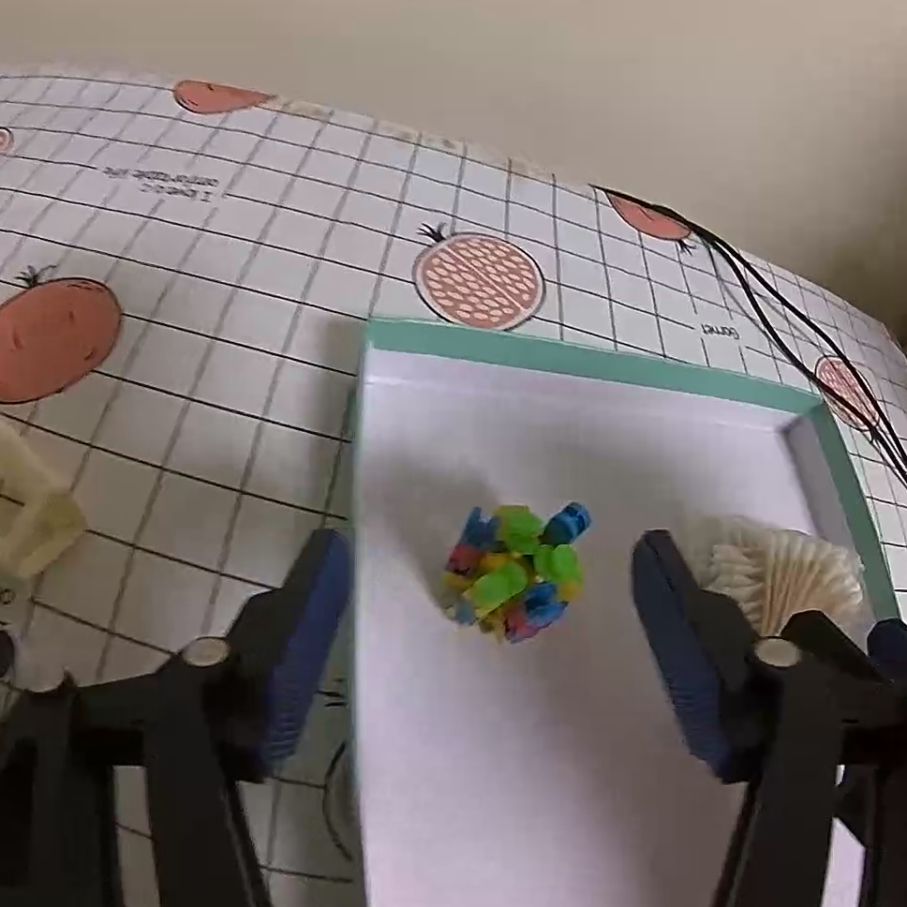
Query: Not the length, the width: how wide is the multicoloured block toy? Answer in centimetres. No need to be exact. Just the number.
Result: 4
Query: How far off is the multicoloured block toy from whoever took this picture? Answer in centimetres. No need to be exact. Just the number.
Result: 14
